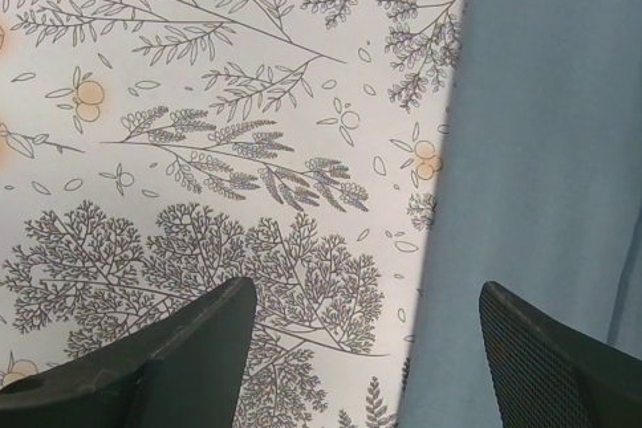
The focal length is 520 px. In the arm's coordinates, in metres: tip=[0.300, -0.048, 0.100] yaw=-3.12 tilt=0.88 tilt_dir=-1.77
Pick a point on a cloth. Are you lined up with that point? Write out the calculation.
Cloth: at (626, 100)
Going straight down, the gripper lands at: (316, 265)
Offset right in the picture: about 0.156 m
Offset up in the picture: about 0.080 m
Picture right, in the arm's axes = (cos(yaw), sin(yaw)) = (cos(-3.12), sin(-3.12)) = (-1.000, -0.022)
Picture up, in the arm's axes = (-sin(yaw), cos(yaw)) = (0.022, -1.000)
Move = offset right * picture right + offset up * picture up = 0.156 * (-1.000, -0.022) + 0.080 * (0.022, -1.000) = (-0.154, -0.083) m
Goal = tip + move = (0.300, -0.048) + (-0.154, -0.083) = (0.146, -0.131) m
Length of the move = sqrt((-0.154)^2 + (-0.083)^2) = 0.175 m
Lined up (within 0.02 m)? 0.175 >= 0.02, so no
